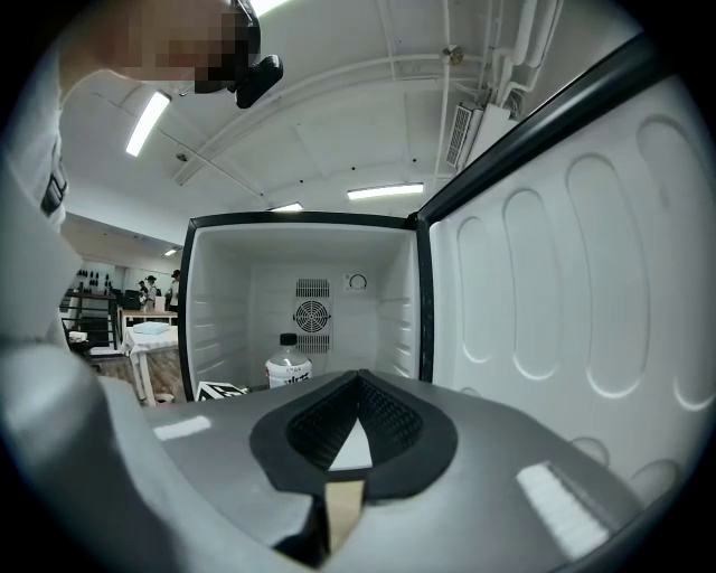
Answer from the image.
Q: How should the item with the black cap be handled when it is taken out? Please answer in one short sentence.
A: It should be gripped gently around its body and kept upright.
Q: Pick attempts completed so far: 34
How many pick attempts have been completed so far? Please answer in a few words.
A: 34 pick attempts
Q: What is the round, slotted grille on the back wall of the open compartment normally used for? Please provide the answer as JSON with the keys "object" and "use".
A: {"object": "round slotted grille", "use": "letting air circulate through the compartment"}
Q: Which sits closer to the camera, point (377, 282) or point (333, 203), in this frame?
A: point (377, 282)
Q: How far is the bottle located at (289, 365) from where the picture was taken (metres)? Number only.
A: 0.25
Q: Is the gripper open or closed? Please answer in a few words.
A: It appears closed.
Q: Give an estimate of the distance between the bottle located at (289, 365) and point (487, 311). Measure in metres. Number only.
A: 0.29
